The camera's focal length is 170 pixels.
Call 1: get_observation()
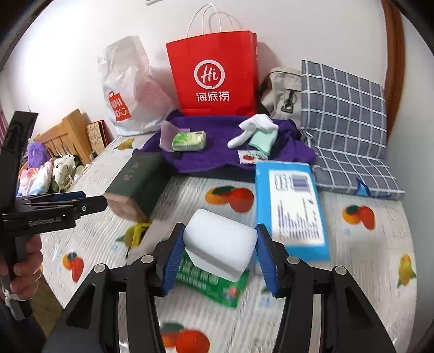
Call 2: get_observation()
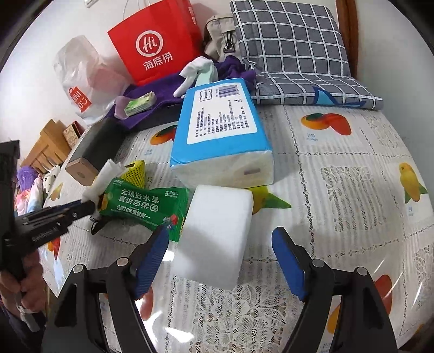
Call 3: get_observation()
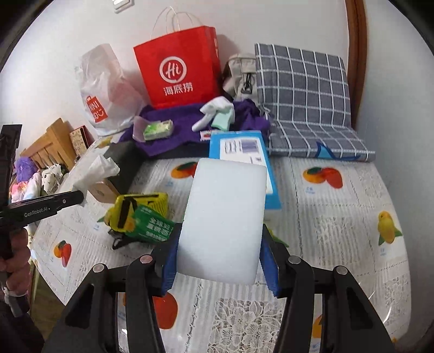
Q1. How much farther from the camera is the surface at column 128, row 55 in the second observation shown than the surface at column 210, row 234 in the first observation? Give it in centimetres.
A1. 21.5 cm

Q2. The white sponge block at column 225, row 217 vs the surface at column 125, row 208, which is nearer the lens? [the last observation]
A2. The white sponge block at column 225, row 217

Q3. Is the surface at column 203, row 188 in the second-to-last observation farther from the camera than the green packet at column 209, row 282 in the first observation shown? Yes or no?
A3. No

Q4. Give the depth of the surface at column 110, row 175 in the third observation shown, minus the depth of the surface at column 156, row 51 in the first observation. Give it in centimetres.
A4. -21.0 cm

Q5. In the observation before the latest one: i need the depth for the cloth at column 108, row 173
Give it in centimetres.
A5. Roughly 19.4 cm

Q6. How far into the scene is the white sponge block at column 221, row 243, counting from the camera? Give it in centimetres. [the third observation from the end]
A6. Roughly 10.4 cm

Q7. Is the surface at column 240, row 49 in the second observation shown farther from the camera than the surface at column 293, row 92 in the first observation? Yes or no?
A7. No

